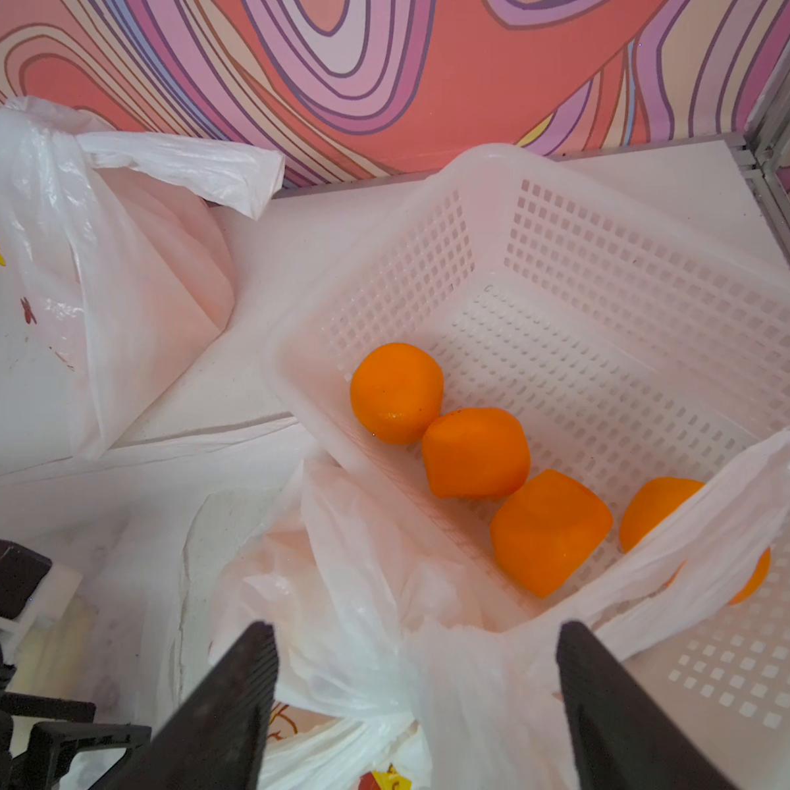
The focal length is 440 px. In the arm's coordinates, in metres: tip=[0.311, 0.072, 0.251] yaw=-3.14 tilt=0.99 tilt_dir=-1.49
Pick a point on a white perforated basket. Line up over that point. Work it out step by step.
White perforated basket: pixel (624, 245)
Going straight down, the gripper lands at: (455, 660)
Error right in the picture ≈ 0.139 m
Error up in the picture ≈ 0.256 m
Picture right, in the arm's axes = (cos(yaw), sin(yaw)) = (cos(-3.14), sin(-3.14)) = (-1.000, -0.002)
Picture up, in the arm's axes = (-sin(yaw), cos(yaw)) = (0.002, -1.000)
Move = error right * picture right + error up * picture up = 0.139 * (-1.000, -0.002) + 0.256 * (0.002, -1.000) = (-0.138, -0.256) m
Target = tip + move = (0.311, 0.072) + (-0.138, -0.256) = (0.173, -0.184) m
Distance to move = sqrt((-0.138)^2 + (-0.256)^2) = 0.291 m
Lined up already (within 0.02 m)? 0.291 >= 0.02, so no
